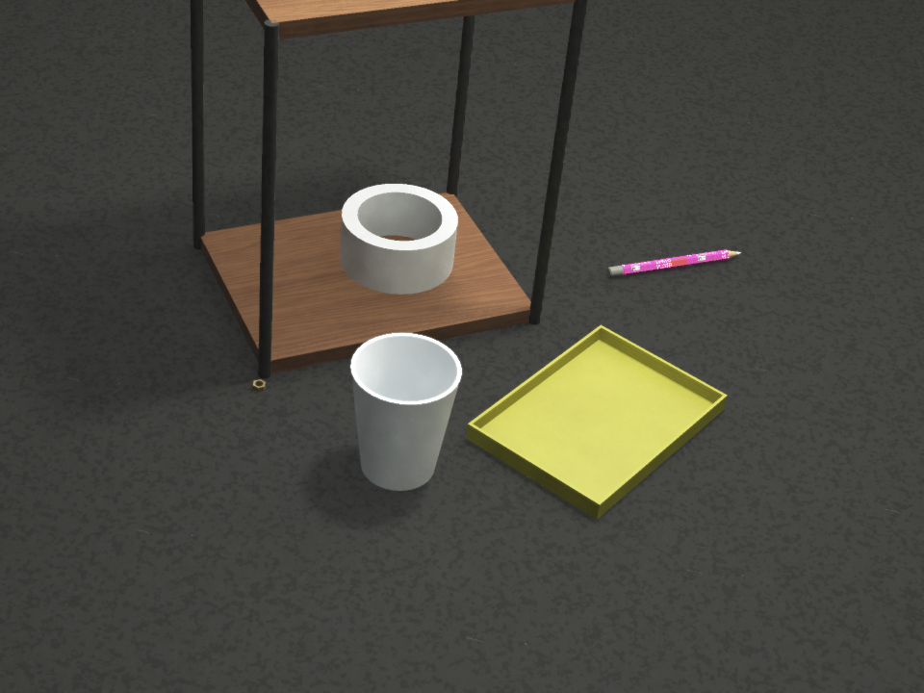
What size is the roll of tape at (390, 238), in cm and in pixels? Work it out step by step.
Physical span ≈ 10.0 cm
Endpoints: (341, 235), (455, 242)
Span in pixels = √((455 − 341)² + (242 − 235)²) = 114 px
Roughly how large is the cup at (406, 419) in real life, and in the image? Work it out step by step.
Physical span ≈ 12.1 cm
Endpoints: (406, 333), (406, 489)
Span in pixels = 489 − 333 = 156 px
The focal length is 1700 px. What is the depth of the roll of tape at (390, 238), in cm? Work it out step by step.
Depth = focal length × physical span / span in pixels = 1700 × 10.0 / 114 = 149.1 cm
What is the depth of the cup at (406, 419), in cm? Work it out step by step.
Depth = focal length × physical span / span in pixels = 1700 × 12.1 / 156 = 131.9 cm
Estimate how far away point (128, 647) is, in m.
1.187
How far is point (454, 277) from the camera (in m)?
1.532
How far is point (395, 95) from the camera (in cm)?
179.6
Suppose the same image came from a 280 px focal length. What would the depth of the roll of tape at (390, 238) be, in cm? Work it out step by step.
Depth = focal length × physical span / span in pixels = 280 × 10.0 / 114 = 24.6 cm
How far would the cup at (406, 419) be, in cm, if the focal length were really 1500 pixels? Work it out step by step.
Depth = focal length × physical span / span in pixels = 1500 × 12.1 / 156 = 116.3 cm
